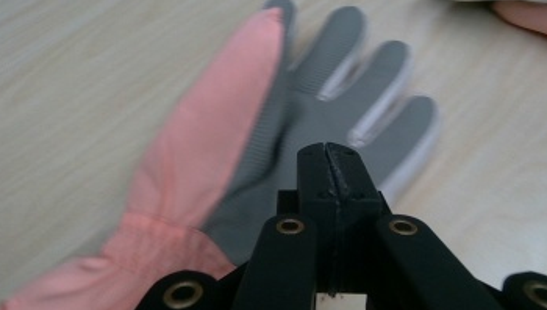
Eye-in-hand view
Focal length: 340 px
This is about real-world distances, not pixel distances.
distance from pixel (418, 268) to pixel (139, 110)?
7.1 inches
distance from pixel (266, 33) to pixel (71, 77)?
5.4 inches
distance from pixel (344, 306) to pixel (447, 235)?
2.4 inches
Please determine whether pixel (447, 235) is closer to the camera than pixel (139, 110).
yes
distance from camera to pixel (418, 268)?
2.3 inches
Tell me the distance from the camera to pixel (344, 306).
6.0 inches
